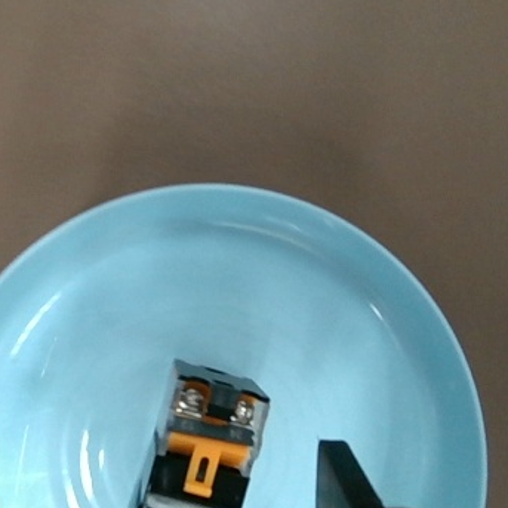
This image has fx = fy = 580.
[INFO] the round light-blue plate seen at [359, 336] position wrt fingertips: 0.072 metres to the right, 0.029 metres up and 0.043 metres forward.
